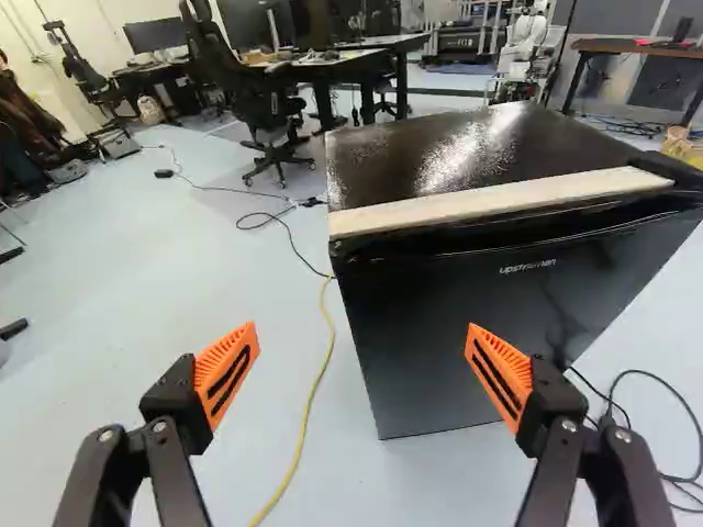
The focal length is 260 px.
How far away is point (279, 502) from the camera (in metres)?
0.759

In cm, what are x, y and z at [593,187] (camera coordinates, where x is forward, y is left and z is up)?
(31.4, -28.2, 10.8)

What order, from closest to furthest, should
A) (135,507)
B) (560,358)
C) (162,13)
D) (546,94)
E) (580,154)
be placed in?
(580,154), (560,358), (135,507), (546,94), (162,13)

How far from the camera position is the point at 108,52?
3.778 metres

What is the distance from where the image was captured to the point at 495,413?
0.771m

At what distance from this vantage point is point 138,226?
6.643ft

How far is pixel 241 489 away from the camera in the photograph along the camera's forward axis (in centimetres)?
79.2

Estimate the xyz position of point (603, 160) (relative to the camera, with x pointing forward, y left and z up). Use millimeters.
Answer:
(357, -336, 160)

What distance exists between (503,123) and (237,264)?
58.27 inches

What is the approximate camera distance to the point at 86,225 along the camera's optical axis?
7.096 feet

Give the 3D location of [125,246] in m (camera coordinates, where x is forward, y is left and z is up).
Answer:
(1.844, 1.684, 0.210)

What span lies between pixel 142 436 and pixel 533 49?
10.666ft

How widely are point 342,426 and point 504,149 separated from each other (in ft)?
2.947

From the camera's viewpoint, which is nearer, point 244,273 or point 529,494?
point 529,494

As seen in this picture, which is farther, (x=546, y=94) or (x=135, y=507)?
(x=546, y=94)

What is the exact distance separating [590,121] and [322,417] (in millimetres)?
3658

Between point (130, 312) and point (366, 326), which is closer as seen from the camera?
point (366, 326)

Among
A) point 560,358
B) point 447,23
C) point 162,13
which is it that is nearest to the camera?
point 560,358

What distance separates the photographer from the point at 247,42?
1929 mm

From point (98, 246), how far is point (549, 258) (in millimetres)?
2688

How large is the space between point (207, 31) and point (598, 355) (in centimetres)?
244.5

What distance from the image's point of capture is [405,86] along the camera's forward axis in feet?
7.292

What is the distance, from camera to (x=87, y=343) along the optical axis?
4.162 ft
